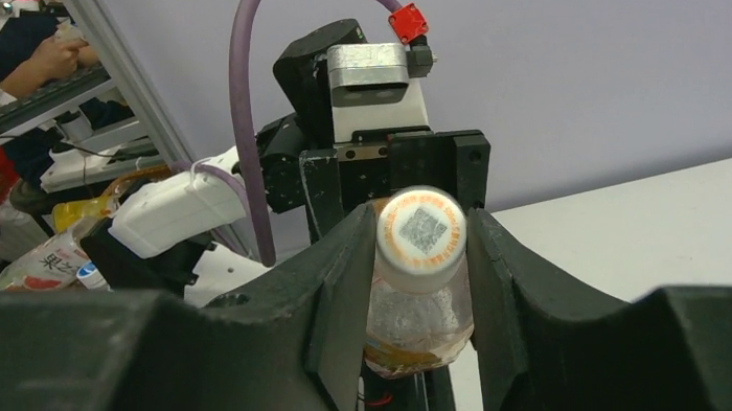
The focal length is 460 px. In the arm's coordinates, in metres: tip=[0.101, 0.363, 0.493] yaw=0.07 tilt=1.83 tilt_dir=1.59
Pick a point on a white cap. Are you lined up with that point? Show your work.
White cap: pixel (421, 222)
Going straight down, the gripper lands at: (420, 215)
Gap right in the picture ~ 0.001 m
Gap up in the picture ~ -0.009 m
Picture right, in the arm's axes = (cos(yaw), sin(yaw)) = (cos(0.07), sin(0.07)) = (0.998, 0.070)
Picture up, in the arm's axes = (-sin(yaw), cos(yaw)) = (-0.070, 0.998)
Move = gap right * picture right + gap up * picture up = 0.001 * (0.998, 0.070) + (-0.009) * (-0.070, 0.998) = (0.002, -0.009) m
Goal = tip + move = (0.101, 0.363) + (0.002, -0.009) = (0.103, 0.354) m
Length of the move = sqrt(0.002**2 + (-0.009)**2) = 0.009 m
Lined up (within 0.02 m)? 0.009 < 0.02, so yes
